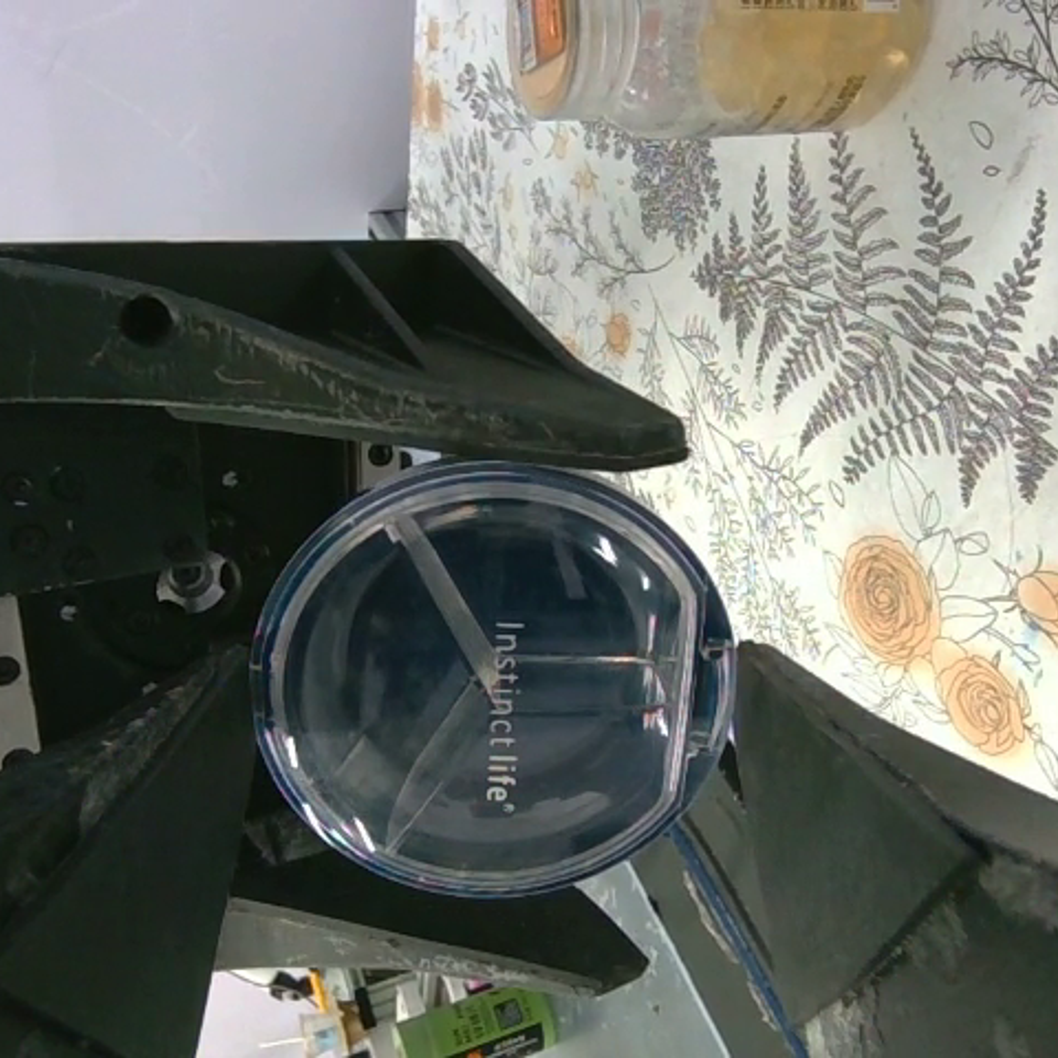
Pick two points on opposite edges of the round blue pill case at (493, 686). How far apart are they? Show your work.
Actual size ≈ 7.1 cm
Endpoints: (493, 461), (493, 898)
Size in pixels = 898 - 461 = 437 px
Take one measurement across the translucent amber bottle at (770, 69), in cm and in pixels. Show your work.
Actual size ≈ 10.2 cm
Endpoints: (510, 69), (915, 69)
Size in pixels = 915 - 510 = 405 px
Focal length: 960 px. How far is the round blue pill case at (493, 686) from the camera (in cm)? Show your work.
Depth = focal length × actual size / size in pixels = 960 × 7.1 / 437 = 15.6 cm
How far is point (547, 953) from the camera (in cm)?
16.7
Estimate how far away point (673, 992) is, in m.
0.466
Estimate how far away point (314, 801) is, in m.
0.149
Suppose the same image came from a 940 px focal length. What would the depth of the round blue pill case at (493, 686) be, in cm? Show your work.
Depth = focal length × actual size / size in pixels = 940 × 7.1 / 437 = 15.3 cm
